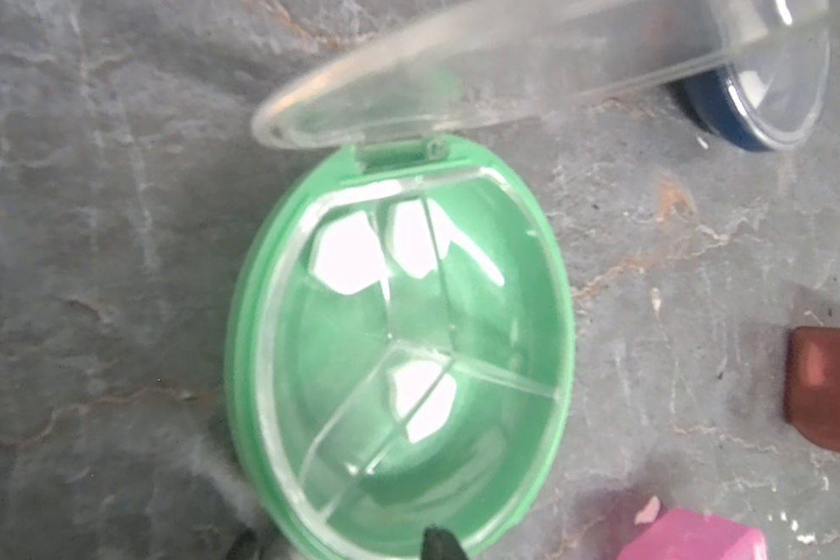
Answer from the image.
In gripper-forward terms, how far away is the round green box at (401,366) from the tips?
0.024m
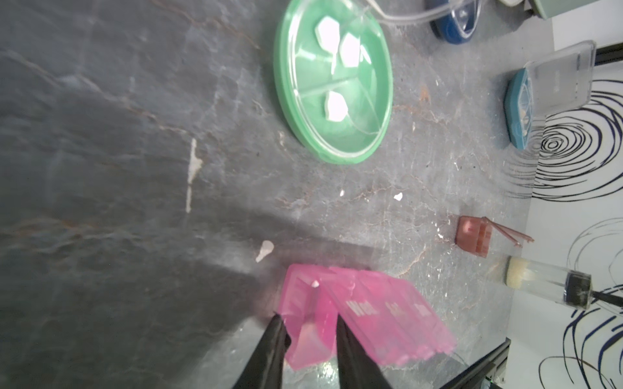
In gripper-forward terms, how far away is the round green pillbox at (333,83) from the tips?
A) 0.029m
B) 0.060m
B)
